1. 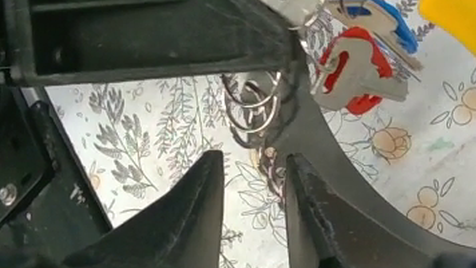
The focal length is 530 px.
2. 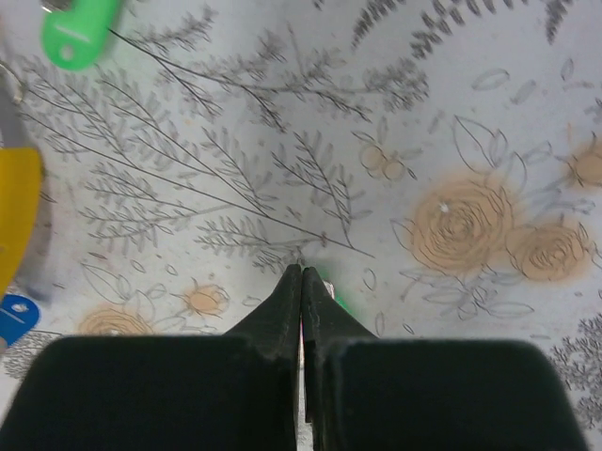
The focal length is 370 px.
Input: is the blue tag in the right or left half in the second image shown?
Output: left
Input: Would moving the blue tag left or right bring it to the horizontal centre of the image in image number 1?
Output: left
